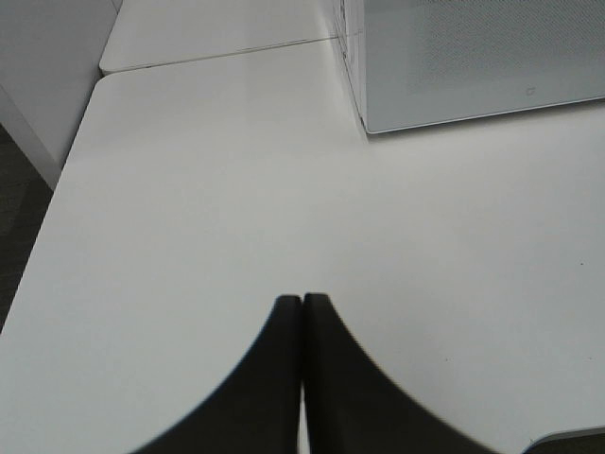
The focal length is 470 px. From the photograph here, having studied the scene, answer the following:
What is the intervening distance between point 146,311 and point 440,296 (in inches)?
10.06

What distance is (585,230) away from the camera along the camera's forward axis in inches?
16.35

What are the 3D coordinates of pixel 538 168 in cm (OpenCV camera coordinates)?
(23.6, -3.7, 46.8)

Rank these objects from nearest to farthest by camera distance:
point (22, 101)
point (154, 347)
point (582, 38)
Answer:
point (154, 347), point (582, 38), point (22, 101)

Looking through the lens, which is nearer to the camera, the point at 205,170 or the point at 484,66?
the point at 484,66

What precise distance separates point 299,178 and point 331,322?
406 mm

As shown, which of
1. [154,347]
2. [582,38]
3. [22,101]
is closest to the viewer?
[154,347]

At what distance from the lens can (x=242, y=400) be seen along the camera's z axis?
0.236 feet

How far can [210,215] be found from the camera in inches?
19.01

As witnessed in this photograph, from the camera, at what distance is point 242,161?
53.2 cm

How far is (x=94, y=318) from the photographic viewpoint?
16.48 inches

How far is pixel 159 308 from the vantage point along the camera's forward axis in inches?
16.41

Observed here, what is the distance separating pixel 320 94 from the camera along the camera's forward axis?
59.7cm

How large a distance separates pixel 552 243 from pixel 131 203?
0.416 m

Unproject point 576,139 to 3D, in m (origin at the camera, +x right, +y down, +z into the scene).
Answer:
(0.285, -0.069, 0.488)

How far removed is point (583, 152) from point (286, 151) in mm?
307

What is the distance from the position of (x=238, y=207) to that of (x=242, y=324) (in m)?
0.134

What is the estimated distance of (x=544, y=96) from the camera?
0.494 meters

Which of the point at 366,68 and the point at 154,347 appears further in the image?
the point at 366,68

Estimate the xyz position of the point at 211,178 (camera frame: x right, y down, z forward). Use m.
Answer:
(-0.100, -0.031, 0.520)

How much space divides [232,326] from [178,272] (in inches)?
3.24

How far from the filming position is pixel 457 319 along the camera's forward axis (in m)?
0.376

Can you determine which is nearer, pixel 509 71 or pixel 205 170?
pixel 509 71
